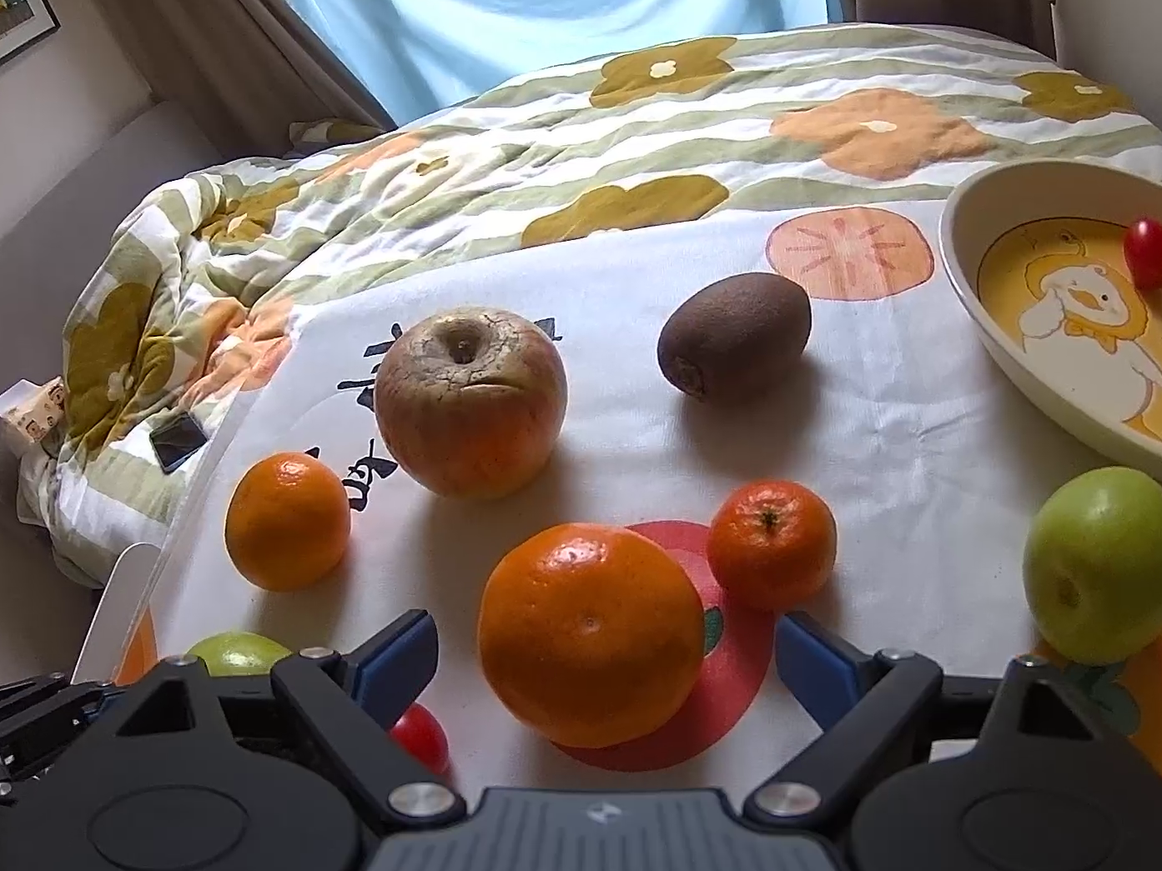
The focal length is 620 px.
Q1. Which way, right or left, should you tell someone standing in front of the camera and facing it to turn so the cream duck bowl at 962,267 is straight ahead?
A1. Left.

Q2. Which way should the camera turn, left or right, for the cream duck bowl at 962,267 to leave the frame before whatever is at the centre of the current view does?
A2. Left.

